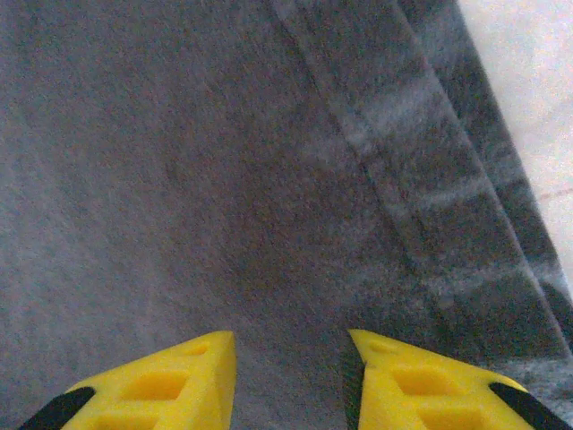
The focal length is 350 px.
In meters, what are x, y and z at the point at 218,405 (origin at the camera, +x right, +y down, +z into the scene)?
(-0.013, 0.040, 0.073)

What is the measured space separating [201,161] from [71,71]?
53 mm

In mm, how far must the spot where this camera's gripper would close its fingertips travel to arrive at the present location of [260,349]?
29

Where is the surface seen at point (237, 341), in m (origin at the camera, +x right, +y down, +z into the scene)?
(-0.015, 0.043, 0.121)

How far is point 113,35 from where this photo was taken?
10.0cm

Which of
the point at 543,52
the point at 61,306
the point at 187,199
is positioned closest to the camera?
the point at 543,52

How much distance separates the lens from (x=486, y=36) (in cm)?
6.8

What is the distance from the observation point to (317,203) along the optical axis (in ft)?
0.31

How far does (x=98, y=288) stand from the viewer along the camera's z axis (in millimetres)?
141

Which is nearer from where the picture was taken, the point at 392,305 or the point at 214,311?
the point at 392,305

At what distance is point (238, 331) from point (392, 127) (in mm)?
81

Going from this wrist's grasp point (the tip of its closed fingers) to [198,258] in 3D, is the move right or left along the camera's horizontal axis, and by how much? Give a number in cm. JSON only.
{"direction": "left", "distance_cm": 2.9}

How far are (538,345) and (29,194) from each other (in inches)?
6.93

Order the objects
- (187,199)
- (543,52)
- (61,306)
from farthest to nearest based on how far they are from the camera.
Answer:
(61,306), (187,199), (543,52)

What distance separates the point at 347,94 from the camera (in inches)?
3.20

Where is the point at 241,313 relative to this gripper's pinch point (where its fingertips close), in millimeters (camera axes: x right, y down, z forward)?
(-15, -3, 23)

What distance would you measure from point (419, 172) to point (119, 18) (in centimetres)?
9.1

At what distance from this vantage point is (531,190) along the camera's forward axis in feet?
0.24

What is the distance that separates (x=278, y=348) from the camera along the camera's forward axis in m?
0.12

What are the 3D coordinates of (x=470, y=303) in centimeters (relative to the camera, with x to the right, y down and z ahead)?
(4.6, 2.1, 8.6)

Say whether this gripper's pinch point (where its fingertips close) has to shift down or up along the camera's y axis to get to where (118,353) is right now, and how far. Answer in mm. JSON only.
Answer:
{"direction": "down", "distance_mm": 24}

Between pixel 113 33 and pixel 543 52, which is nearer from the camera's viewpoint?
pixel 543 52

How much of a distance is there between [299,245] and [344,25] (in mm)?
56

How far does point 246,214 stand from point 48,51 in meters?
0.08

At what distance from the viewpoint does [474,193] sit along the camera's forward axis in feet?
0.26

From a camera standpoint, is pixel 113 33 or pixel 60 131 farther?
pixel 60 131

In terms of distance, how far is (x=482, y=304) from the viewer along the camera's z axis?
0.280 feet
